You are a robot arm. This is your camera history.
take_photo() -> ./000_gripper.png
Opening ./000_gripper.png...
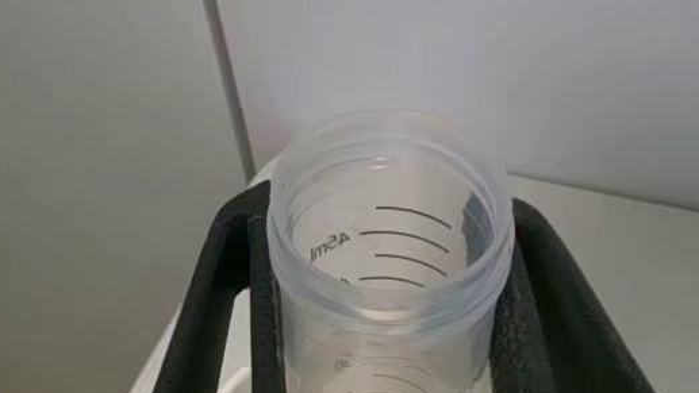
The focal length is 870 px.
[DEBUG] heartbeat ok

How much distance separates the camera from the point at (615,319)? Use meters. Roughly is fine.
Its depth is about 0.30 m.
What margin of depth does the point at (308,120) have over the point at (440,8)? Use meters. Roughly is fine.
Looks like 0.07 m.
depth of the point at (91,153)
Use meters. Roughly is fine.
Looks like 0.50 m.
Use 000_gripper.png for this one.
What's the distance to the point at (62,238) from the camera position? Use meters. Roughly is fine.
Its depth is about 0.59 m.
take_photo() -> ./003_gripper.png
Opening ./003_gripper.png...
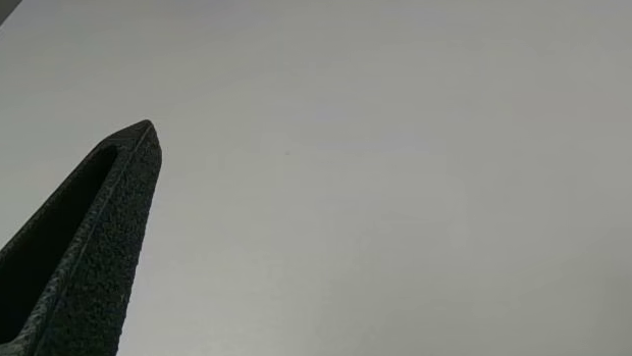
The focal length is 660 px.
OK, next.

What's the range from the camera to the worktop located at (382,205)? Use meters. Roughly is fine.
Somewhere near 0.29 m.
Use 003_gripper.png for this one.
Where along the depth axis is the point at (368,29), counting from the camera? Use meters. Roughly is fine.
Estimated at 0.41 m.
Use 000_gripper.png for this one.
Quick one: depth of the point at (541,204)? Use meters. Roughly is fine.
It's roughly 0.34 m from the lens.
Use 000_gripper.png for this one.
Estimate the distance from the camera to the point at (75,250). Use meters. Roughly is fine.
The camera is 0.60 m from the point at (75,250).
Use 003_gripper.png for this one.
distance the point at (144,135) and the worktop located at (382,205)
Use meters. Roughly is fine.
Estimated: 0.19 m.
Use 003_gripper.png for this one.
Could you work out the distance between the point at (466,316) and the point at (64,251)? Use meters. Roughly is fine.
0.18 m or so.
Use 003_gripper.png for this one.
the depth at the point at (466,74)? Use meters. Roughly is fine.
I'd estimate 0.36 m.
